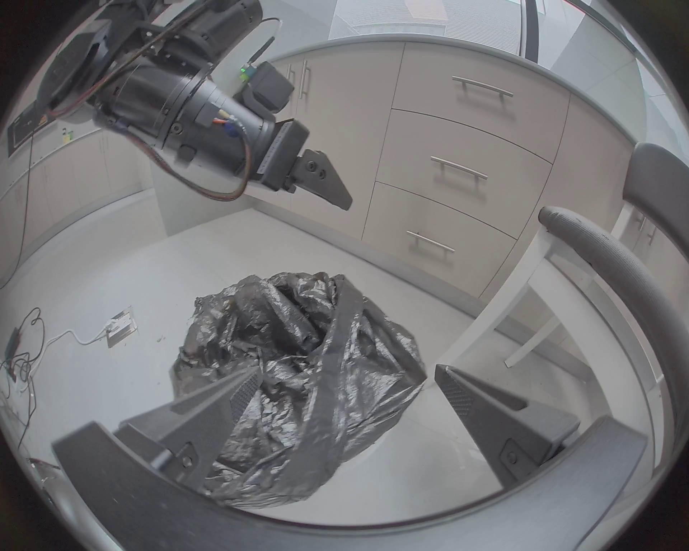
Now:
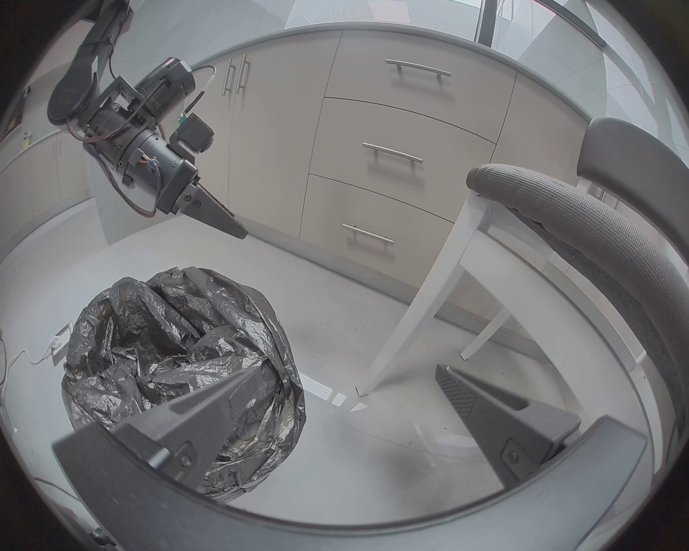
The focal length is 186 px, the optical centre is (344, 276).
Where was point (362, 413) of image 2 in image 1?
[417, 407]
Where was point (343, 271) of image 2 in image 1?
[399, 274]
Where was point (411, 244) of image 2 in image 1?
[470, 254]
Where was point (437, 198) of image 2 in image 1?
[498, 213]
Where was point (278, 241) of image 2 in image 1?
[337, 242]
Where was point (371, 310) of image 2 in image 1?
[426, 313]
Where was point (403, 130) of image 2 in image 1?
[469, 146]
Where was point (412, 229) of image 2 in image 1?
[472, 240]
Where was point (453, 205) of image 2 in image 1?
[512, 220]
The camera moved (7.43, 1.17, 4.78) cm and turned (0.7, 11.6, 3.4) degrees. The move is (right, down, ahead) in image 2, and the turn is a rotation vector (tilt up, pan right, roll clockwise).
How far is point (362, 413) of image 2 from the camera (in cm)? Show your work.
In image 1: (417, 407)
Lens distortion: too large to triangulate
Estimated depth ≈ 33.5 cm
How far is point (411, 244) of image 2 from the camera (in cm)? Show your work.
In image 1: (470, 254)
Lens distortion: too large to triangulate
Estimated depth ≈ 50.4 cm
